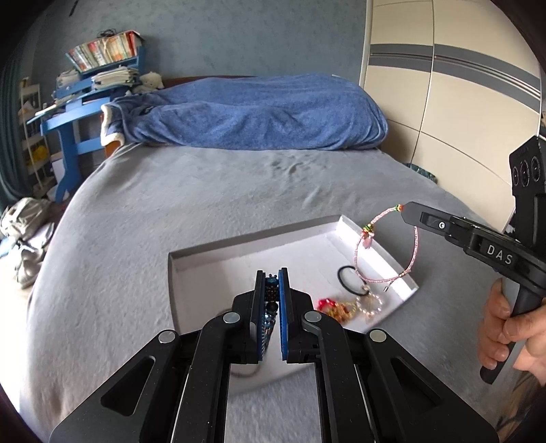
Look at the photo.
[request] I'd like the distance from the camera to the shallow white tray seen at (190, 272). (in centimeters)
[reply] roughly 27.3 cm
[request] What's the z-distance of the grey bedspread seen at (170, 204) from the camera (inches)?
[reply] roughly 16.3 in
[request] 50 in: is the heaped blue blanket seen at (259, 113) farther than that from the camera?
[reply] no
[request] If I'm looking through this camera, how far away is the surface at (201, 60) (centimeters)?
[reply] roughly 115.4 cm
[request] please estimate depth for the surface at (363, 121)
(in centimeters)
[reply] roughly 86.3 cm
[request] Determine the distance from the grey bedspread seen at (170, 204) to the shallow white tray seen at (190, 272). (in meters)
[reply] roughly 0.210 m
